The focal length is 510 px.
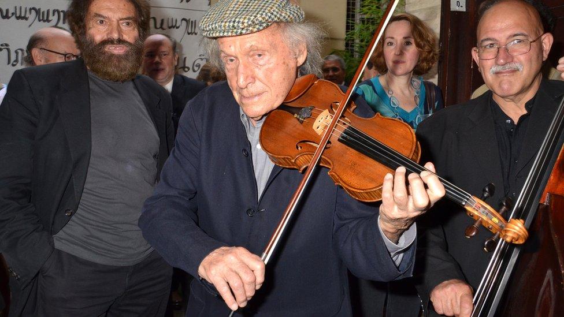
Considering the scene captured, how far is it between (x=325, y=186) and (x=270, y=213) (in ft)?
0.67

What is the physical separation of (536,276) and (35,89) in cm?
222

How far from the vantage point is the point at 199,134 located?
1766 millimetres

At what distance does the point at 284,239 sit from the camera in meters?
1.62

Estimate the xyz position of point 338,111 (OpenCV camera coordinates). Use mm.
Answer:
(180, -148, 1601)

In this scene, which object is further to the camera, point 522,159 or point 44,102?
point 44,102

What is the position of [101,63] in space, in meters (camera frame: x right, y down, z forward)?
(-0.93, -0.49, 2.60)

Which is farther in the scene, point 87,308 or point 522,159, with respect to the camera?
point 87,308

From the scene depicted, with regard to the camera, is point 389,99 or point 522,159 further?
point 389,99

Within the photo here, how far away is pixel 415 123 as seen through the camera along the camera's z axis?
323 centimetres

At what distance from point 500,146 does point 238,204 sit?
1.17 meters

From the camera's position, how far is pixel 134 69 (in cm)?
273

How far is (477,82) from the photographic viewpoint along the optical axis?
13.4 ft

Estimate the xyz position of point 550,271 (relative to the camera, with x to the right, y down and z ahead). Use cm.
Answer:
(79, 33, 149)

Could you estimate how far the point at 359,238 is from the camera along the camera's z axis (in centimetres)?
152

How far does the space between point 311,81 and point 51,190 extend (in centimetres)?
135

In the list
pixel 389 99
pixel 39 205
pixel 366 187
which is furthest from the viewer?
pixel 389 99

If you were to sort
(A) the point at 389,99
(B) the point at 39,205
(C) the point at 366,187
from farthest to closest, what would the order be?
(A) the point at 389,99 → (B) the point at 39,205 → (C) the point at 366,187

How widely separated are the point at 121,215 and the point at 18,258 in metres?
0.48

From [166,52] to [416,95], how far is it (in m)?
2.29

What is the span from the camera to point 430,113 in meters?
3.41

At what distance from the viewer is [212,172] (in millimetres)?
1696

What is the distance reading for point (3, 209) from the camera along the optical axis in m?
2.27
